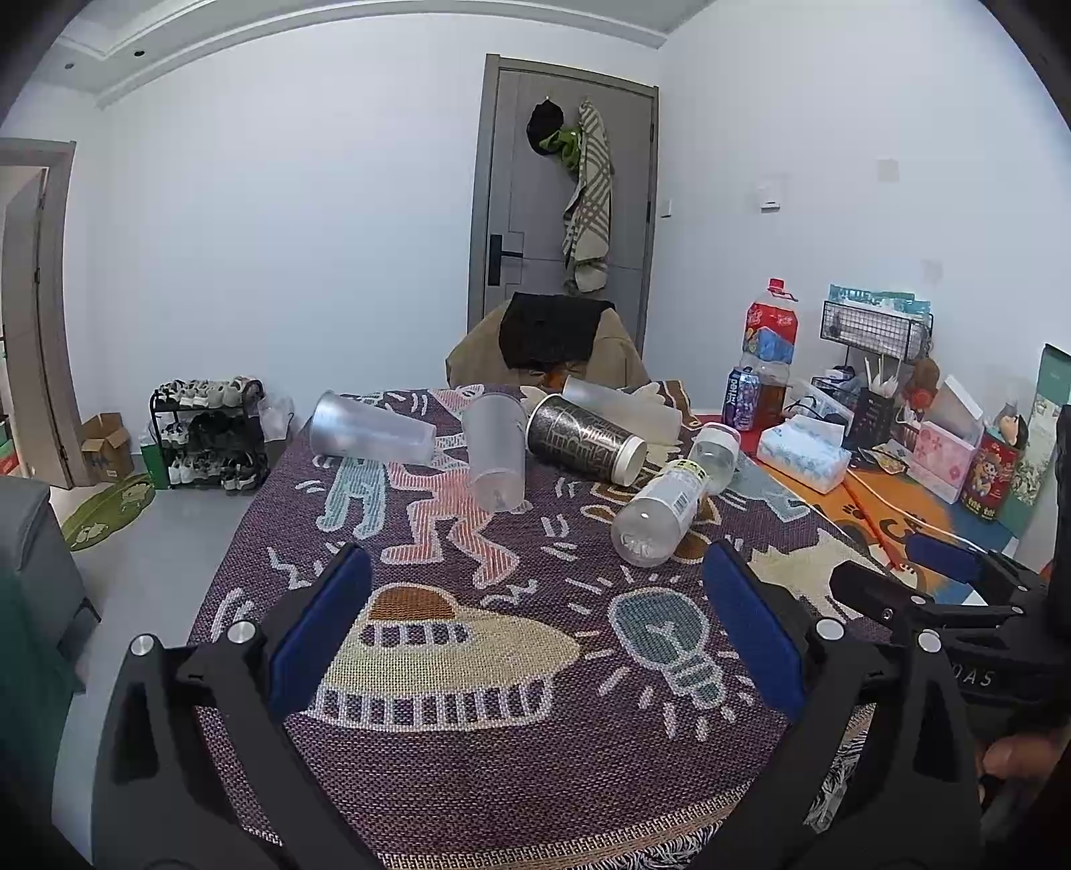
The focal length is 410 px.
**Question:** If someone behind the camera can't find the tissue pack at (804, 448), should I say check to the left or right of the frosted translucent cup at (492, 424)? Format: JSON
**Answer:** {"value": "right"}

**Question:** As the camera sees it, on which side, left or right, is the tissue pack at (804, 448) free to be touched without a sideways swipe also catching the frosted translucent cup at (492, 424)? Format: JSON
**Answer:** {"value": "right"}

